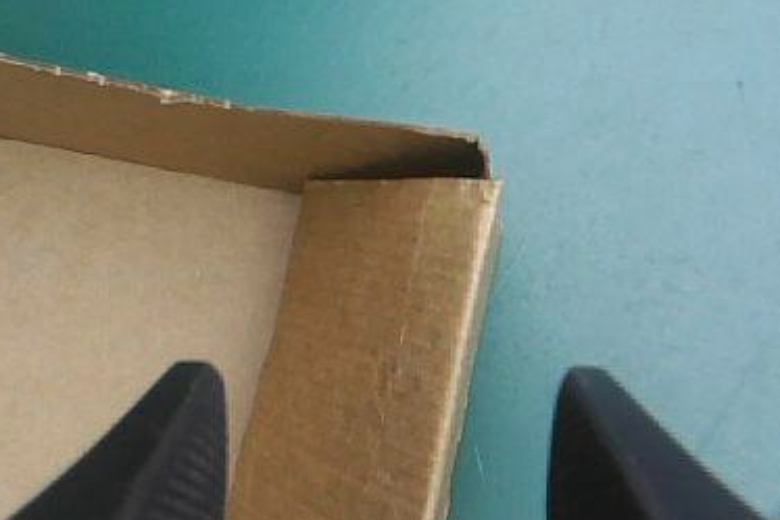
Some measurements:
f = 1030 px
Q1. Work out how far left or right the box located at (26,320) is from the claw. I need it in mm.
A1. Left by 119 mm

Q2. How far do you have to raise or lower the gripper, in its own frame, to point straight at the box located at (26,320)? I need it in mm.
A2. Down by 97 mm

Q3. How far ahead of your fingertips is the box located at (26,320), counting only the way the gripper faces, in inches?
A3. 8.0 in

